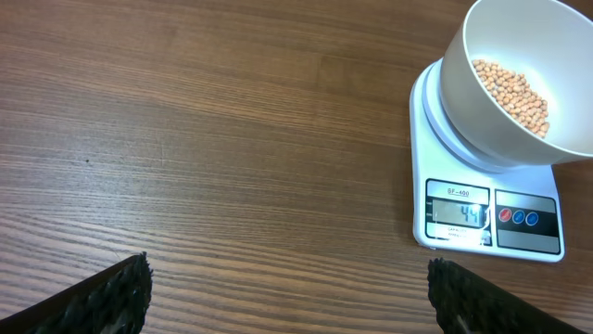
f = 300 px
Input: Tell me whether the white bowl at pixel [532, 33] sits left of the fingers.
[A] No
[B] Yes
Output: A
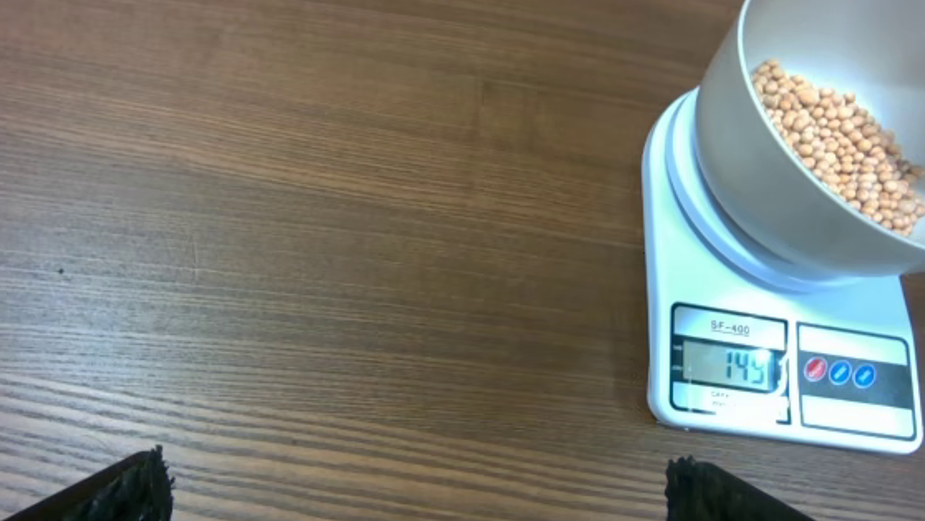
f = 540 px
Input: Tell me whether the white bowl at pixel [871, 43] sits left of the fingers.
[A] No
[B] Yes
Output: A
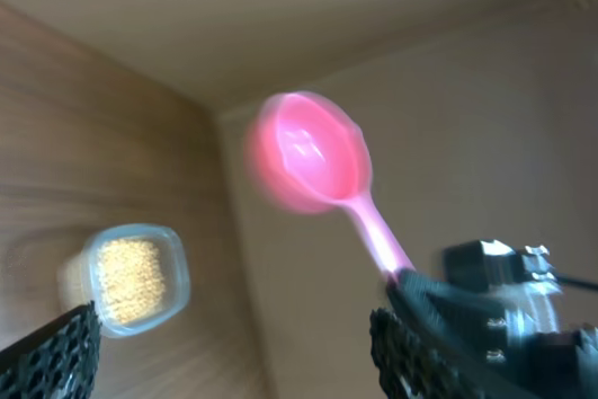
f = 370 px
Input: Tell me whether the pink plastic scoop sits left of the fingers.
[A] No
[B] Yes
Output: A
